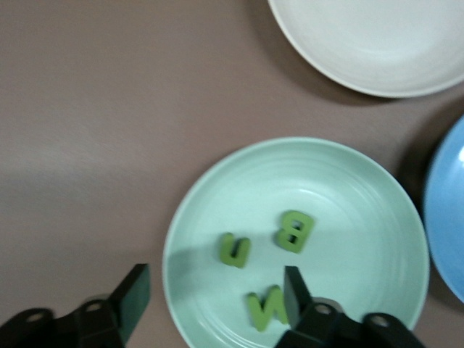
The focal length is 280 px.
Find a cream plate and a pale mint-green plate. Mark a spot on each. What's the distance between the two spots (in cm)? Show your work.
Cream plate: at (377, 43), depth ~ 22.3 cm
Pale mint-green plate: at (362, 182), depth ~ 21.6 cm
Gap in the image plane ~ 11.2 cm
Depth gap = 22.3 - 21.6 = 0.7 cm
Straight-line distance = sqrt(gap in the image plane**2 + depth gap**2) = sqrt(11.2**2 + 0.7**2) = 11.2 cm
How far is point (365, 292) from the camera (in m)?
0.231
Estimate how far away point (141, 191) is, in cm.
23.1
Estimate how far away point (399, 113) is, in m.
0.230
